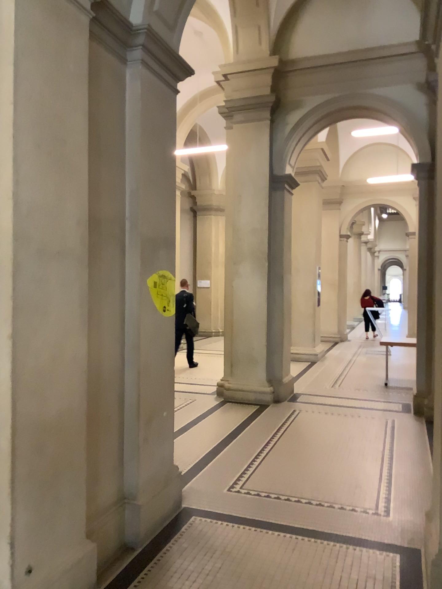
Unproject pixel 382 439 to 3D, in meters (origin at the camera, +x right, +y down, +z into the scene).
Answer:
(1.64, 1.54, 4.95)

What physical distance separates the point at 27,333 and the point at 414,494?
10.4ft

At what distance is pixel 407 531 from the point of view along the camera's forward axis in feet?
10.7

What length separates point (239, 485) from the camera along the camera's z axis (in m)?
3.96

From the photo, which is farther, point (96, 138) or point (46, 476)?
point (96, 138)

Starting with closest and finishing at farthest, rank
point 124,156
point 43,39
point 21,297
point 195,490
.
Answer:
point 21,297 → point 43,39 → point 124,156 → point 195,490

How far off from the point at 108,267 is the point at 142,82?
1226mm

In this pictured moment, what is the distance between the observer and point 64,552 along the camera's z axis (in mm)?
2361

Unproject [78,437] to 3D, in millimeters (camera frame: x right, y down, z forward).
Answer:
(-731, 770, 2518)

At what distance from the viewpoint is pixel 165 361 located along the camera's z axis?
11.4ft

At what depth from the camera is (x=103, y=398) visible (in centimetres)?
292

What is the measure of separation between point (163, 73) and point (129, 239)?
3.86ft

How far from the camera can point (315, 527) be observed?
129 inches

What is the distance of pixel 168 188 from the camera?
11.3 feet

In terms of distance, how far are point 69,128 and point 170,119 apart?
3.82ft

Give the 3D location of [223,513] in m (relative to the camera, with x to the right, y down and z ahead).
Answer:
(0.02, 1.61, 3.48)

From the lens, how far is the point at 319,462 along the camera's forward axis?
442 centimetres

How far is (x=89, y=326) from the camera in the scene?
2705 mm

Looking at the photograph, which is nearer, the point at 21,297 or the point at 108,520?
the point at 21,297

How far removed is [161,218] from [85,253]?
0.87 m

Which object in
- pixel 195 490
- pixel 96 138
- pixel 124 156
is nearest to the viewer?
pixel 96 138

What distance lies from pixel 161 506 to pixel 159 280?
1540 mm
